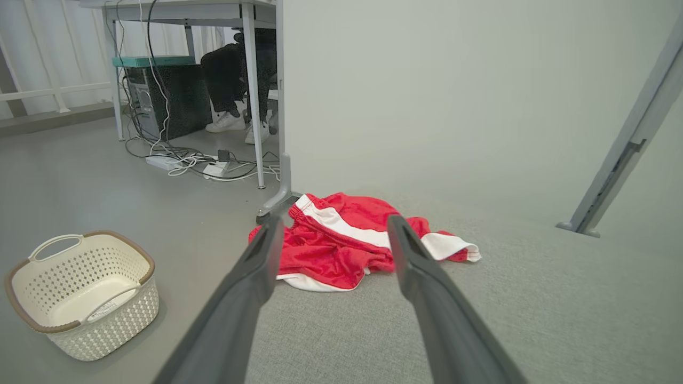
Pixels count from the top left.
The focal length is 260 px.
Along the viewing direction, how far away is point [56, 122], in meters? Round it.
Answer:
1.92m.
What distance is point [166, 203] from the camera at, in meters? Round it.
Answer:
1.12m.
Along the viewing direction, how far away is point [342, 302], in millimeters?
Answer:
291mm.
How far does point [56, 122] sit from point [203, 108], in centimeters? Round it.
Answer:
113cm.
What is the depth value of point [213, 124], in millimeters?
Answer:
2124mm.
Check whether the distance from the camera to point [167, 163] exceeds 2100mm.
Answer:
No.
